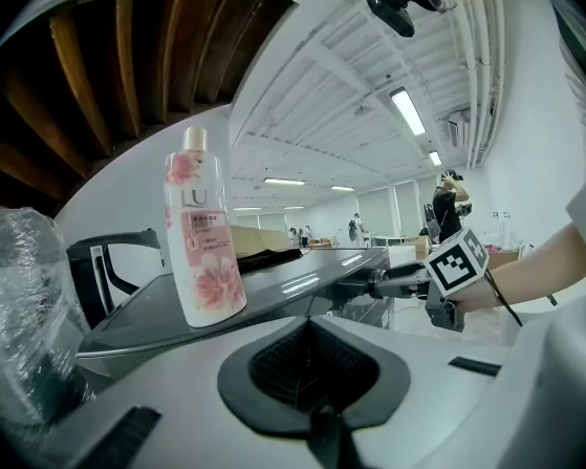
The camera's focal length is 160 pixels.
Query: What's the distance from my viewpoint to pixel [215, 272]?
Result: 14.7 cm.
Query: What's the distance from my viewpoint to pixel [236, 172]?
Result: 354.7 cm.
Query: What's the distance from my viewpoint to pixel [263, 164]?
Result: 336.3 cm.
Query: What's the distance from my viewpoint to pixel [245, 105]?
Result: 141.1 cm.
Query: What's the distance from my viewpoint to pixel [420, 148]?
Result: 264.2 cm.
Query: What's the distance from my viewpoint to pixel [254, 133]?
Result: 228.2 cm.
